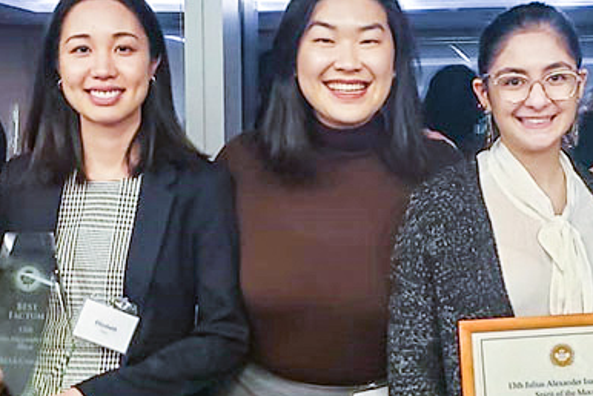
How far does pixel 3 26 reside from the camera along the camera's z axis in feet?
10.1

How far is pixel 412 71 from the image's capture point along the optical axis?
2.12 metres

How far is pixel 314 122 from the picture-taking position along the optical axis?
2.10 metres

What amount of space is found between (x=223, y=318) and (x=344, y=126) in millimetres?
472

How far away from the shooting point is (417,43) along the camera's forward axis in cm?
215

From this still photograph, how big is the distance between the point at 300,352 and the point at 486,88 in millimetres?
635

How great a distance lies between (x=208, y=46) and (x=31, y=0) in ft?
1.99

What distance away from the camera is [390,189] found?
2032mm

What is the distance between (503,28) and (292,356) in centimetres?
76

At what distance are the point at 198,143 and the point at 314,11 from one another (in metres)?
1.01

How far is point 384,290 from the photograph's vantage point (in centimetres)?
197

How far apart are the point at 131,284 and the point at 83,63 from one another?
0.43 meters

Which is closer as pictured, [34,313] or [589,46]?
[34,313]

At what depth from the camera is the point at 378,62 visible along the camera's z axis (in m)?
2.02

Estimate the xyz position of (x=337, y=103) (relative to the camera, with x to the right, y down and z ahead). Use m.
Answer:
(0.08, -0.19, 2.01)

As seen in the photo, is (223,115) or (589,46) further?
(223,115)

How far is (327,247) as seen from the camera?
1.99 metres

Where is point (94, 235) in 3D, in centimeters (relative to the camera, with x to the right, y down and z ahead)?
(-38, 7, 191)

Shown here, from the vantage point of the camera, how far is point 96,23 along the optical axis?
1938 millimetres

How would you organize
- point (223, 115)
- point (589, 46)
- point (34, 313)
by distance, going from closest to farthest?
point (34, 313), point (589, 46), point (223, 115)

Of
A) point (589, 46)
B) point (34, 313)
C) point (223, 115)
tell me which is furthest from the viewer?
point (223, 115)

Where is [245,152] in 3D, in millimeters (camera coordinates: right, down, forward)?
(-110, -97, 2155)

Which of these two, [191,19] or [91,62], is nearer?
[91,62]
